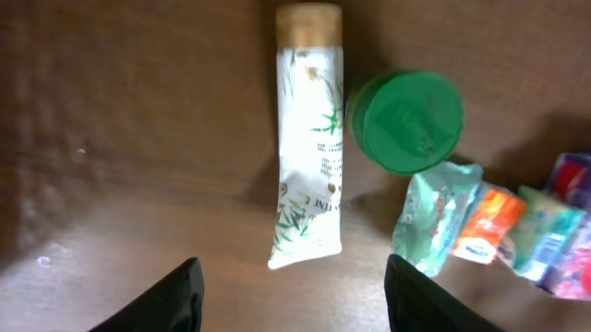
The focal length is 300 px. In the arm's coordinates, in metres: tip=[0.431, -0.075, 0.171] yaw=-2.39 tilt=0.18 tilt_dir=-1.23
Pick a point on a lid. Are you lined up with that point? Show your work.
Lid: pixel (413, 124)
Going straight down, the gripper lands at: (281, 153)
Offset right in the image ≈ 0.081 m
Offset up in the image ≈ 0.031 m
Image right, in the arm's axes = (cos(yaw), sin(yaw)) = (cos(-2.39), sin(-2.39)) = (-0.731, -0.683)
Image up, in the arm's axes = (-sin(yaw), cos(yaw)) = (0.683, -0.731)
Move = offset right · image right + offset up · image up = 0.081 · (-0.731, -0.683) + 0.031 · (0.683, -0.731) = (-0.038, -0.078) m
Target = tip + move = (0.431, -0.075) + (-0.038, -0.078) = (0.393, -0.153) m
Distance to move = √((-0.038)² + (-0.078)²) = 0.087 m
Lined up (within 0.02 m)? 0.087 ≥ 0.02, so no
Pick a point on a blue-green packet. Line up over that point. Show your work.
Blue-green packet: pixel (534, 243)
Going straight down, the gripper lands at: (281, 153)
Offset right in the image ≈ 0.228 m
Offset up in the image ≈ -0.081 m
Image right, in the arm's axes = (cos(yaw), sin(yaw)) = (cos(-2.39), sin(-2.39)) = (-0.731, -0.683)
Image up, in the arm's axes = (-sin(yaw), cos(yaw)) = (0.683, -0.731)
Move = offset right · image right + offset up · image up = 0.228 · (-0.731, -0.683) + (-0.081) · (0.683, -0.731) = (-0.222, -0.097) m
Target = tip + move = (0.431, -0.075) + (-0.222, -0.097) = (0.209, -0.172) m
Distance to move = √((-0.222)² + (-0.097)²) = 0.242 m
Lined up already (within 0.02 m)? 0.242 ≥ 0.02, so no
